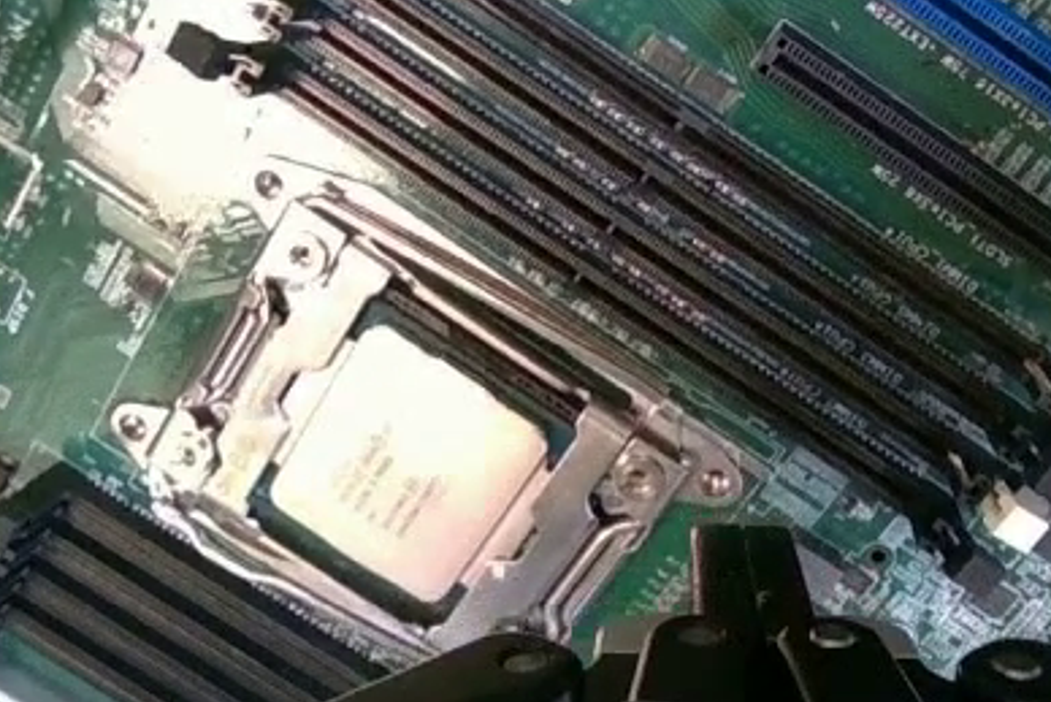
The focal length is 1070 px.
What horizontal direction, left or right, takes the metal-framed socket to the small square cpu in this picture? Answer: Right.
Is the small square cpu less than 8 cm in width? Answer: Yes.
